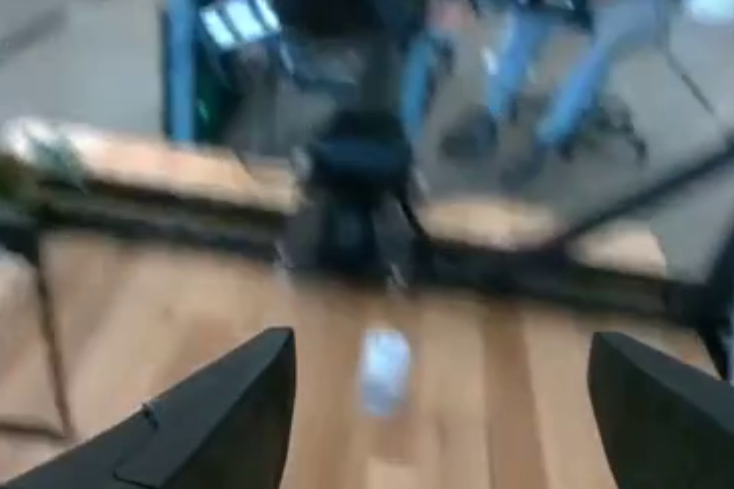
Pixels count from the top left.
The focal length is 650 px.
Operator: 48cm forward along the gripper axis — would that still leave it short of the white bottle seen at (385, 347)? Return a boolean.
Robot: False
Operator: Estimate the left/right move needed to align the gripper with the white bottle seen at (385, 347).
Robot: 1.9cm left
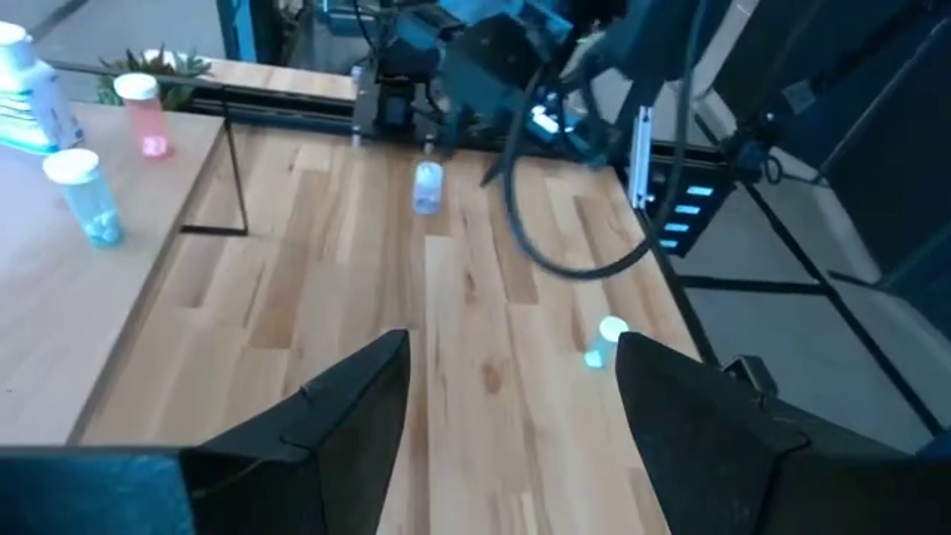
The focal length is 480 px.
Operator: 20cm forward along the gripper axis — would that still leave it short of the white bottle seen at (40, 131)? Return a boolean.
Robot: True
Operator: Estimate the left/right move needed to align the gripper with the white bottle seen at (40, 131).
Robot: 33.5cm left
